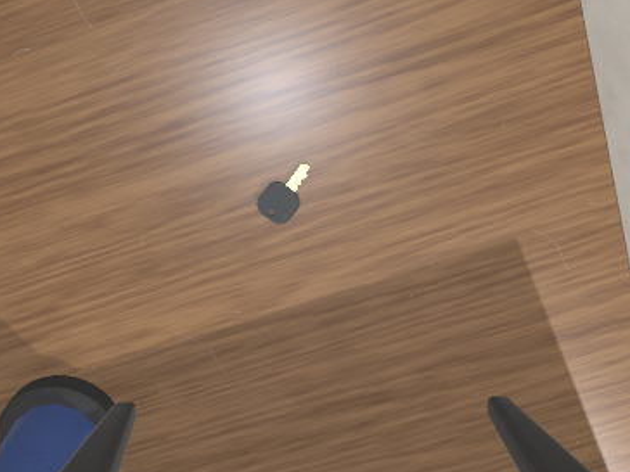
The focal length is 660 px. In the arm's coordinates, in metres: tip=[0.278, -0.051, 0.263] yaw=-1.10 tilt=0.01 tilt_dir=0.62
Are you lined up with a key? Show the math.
Key: at (282, 197)
Going straight down, the gripper lands at: (282, 171)
Offset right in the image ≈ 0.000 m
Offset up in the image ≈ -0.018 m
Image right, in the arm's axes = (cos(yaw), sin(yaw)) = (cos(-1.10), sin(-1.10)) = (0.454, -0.891)
Image up, in the arm's axes = (-sin(yaw), cos(yaw)) = (0.891, 0.454)
Move = offset right × image right + offset up × image up = 0.000 × (0.454, -0.891) + (-0.018) × (0.891, 0.454) = (-0.016, -0.008) m
Target = tip + move = (0.278, -0.051) + (-0.016, -0.008) = (0.262, -0.059) m
Distance to move = √((-0.016)² + (-0.008)²) = 0.018 m
Lined up (within 0.02 m)? 0.018 < 0.02, so yes
